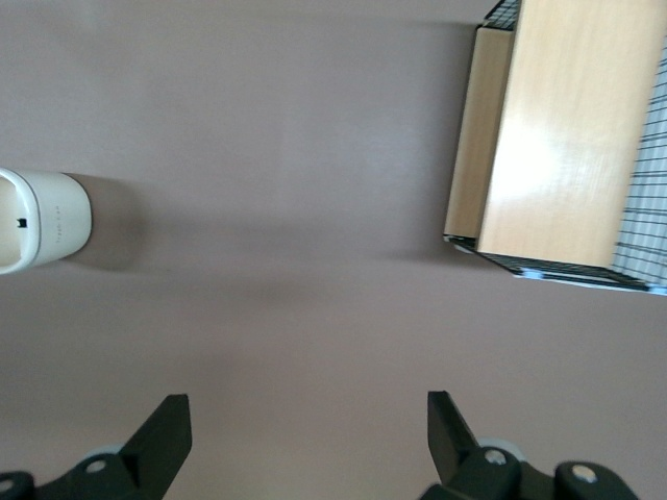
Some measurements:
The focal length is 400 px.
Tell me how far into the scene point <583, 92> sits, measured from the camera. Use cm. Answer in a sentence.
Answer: Point <583, 92> appears at a camera distance of 41.7 cm.
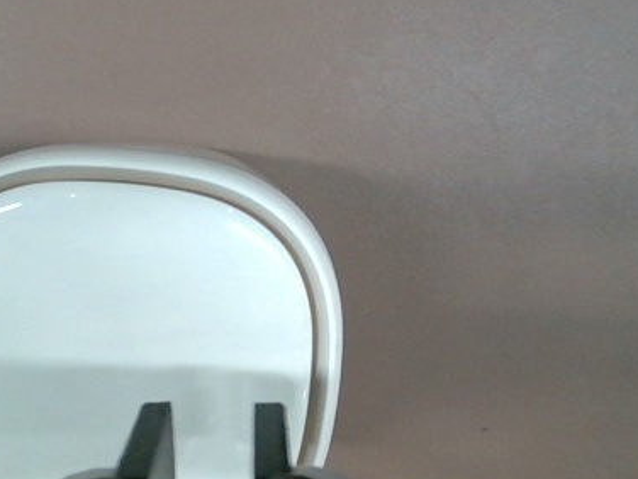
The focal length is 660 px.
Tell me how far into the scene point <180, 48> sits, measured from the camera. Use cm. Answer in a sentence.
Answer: Point <180, 48> appears at a camera distance of 29.7 cm.
